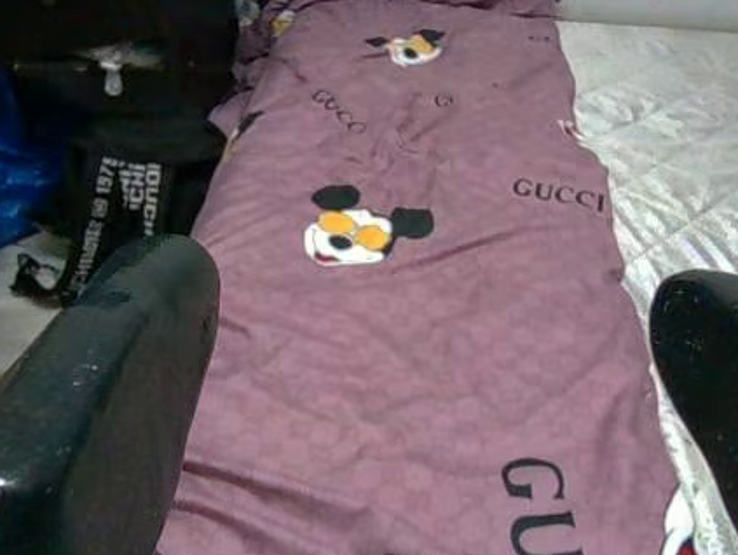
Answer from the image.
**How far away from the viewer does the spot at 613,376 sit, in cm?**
54.9 centimetres

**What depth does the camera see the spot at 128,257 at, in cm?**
8.9 centimetres

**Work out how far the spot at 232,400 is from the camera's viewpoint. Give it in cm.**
52.6 centimetres

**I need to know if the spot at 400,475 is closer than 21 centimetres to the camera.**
no

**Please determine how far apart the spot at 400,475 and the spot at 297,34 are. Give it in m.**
0.807 metres

